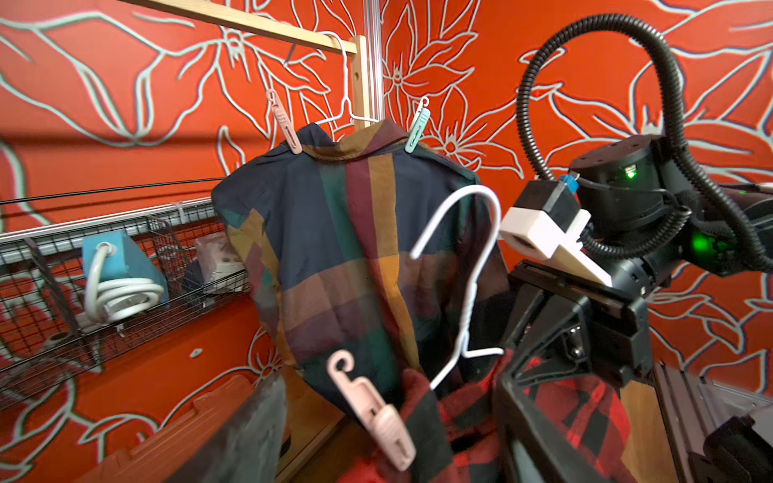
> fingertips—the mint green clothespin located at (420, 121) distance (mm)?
Around 345 mm, I'd say.
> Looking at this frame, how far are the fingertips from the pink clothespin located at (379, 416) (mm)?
60 mm from the fingertips.
